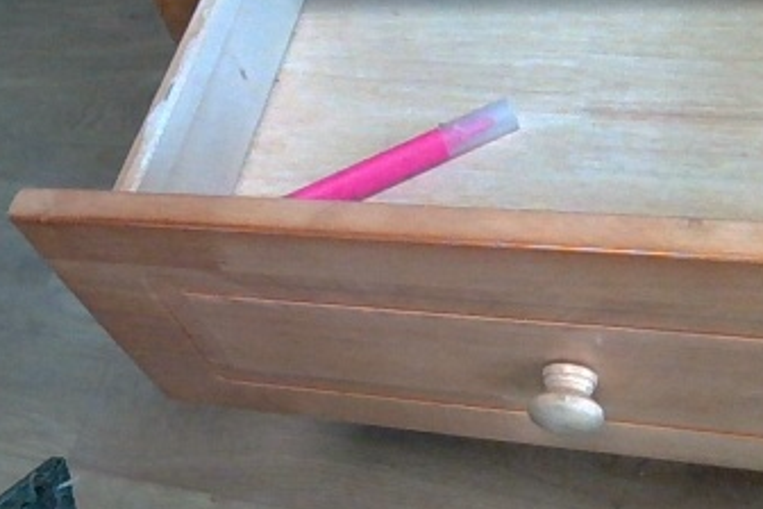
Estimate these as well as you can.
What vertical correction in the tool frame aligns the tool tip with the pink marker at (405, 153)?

8.5 cm down.

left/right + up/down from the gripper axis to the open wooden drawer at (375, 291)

0.1 cm left; 7.8 cm down.

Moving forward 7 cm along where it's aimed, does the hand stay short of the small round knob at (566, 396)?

Yep.

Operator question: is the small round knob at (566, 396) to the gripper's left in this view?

Nope.

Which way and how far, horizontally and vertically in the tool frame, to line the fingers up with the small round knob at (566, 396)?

6.0 cm right; 10.9 cm down.

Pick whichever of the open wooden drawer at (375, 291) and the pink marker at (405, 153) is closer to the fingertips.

The open wooden drawer.

